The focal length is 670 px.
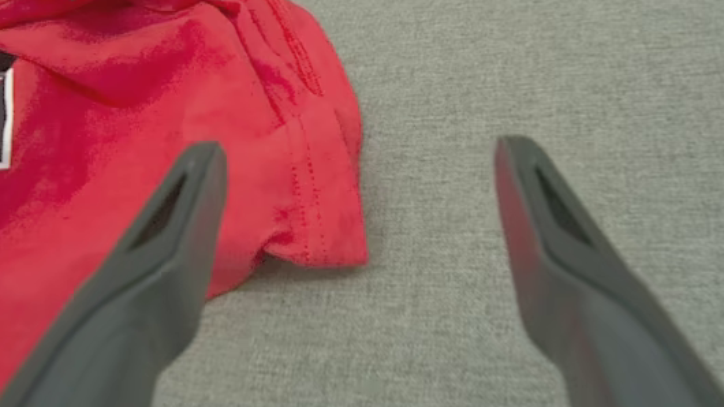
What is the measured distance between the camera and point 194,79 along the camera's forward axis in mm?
275

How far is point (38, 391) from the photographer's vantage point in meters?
0.066

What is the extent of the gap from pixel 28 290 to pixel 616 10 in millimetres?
233

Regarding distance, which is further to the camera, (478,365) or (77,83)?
(77,83)

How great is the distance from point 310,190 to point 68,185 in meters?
0.110

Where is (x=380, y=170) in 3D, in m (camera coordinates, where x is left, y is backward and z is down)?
(-0.006, -0.232, -0.012)

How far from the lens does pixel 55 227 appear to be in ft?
0.827

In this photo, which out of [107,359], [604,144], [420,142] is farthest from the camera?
[420,142]

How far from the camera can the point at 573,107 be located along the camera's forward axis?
22.6 cm

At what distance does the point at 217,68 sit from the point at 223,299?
0.327 ft

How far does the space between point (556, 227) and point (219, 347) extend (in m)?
0.141

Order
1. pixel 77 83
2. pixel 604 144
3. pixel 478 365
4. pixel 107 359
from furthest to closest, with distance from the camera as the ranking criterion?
pixel 77 83, pixel 604 144, pixel 478 365, pixel 107 359

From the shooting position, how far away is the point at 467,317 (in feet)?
0.629

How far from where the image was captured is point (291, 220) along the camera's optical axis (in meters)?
0.208

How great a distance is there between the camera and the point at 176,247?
8.5 centimetres

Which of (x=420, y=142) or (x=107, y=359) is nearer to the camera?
(x=107, y=359)

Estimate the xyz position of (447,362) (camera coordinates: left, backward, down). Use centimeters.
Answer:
(-2.2, -18.7, 4.1)

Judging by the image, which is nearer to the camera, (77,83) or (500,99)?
(500,99)

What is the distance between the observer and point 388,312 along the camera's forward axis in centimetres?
19.9

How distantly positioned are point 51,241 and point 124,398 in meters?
0.197

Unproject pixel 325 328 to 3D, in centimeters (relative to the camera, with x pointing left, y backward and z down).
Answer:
(1.0, -20.3, 3.6)

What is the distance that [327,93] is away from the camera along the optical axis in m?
0.250
